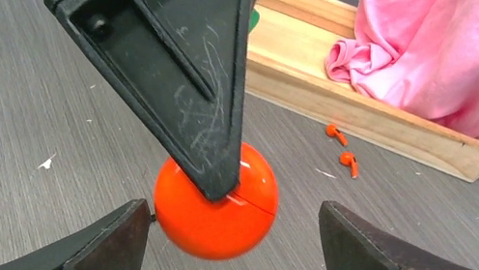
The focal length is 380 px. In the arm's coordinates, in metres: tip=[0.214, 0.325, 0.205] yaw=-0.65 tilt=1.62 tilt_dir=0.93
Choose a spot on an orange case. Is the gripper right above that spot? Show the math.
Orange case: at (215, 231)
Where the gripper would land: (232, 208)
Gap right in the image ≈ -0.006 m
Gap up in the image ≈ -0.010 m
Image right, in the arm's axes = (cos(yaw), sin(yaw)) = (cos(-0.65), sin(-0.65)) = (0.796, -0.605)
Image up, in the arm's axes = (-sin(yaw), cos(yaw)) = (0.605, 0.796)
Move = gap right × image right + gap up × image up = -0.006 × (0.796, -0.605) + (-0.010) × (0.605, 0.796) = (-0.011, -0.004) m
New position = tip + move = (0.214, 0.325) + (-0.011, -0.004) = (0.203, 0.321) m
Length of the move = √((-0.011)² + (-0.004)²) = 0.012 m
Lined up (within 0.02 m)? 0.012 < 0.02, so yes
